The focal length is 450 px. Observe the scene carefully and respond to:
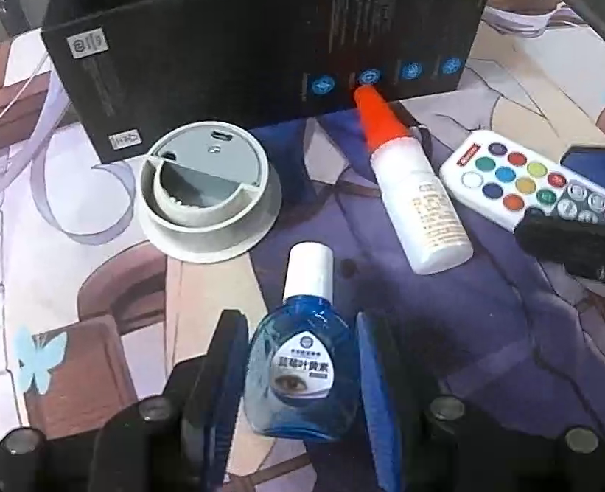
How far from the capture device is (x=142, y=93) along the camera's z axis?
15.3 cm

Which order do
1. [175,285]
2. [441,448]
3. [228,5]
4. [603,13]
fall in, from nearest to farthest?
[441,448]
[228,5]
[175,285]
[603,13]

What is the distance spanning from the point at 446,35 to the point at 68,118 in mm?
179

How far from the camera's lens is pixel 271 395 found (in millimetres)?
108

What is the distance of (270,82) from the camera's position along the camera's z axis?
0.551ft

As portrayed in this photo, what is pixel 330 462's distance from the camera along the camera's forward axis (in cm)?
13.0

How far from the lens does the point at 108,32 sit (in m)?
0.125

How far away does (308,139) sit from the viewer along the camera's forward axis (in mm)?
187

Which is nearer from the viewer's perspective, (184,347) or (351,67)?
(184,347)

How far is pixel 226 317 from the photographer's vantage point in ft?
0.382

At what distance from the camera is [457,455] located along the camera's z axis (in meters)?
0.068

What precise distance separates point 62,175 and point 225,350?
0.126 m

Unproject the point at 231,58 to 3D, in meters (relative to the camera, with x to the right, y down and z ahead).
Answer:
(-0.026, -0.067, 0.152)

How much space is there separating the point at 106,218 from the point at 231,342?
3.64 inches

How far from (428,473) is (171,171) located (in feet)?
0.435

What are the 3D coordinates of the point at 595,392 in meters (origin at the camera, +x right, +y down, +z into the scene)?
(0.110, 0.058, 0.138)

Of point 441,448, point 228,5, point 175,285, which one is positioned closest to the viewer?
point 441,448

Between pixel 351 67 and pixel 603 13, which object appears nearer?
pixel 351 67

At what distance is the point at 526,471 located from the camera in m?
0.067

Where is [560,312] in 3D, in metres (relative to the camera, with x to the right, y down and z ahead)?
(0.099, 0.027, 0.153)

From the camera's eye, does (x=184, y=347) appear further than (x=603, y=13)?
No

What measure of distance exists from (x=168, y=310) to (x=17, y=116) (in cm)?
13.9
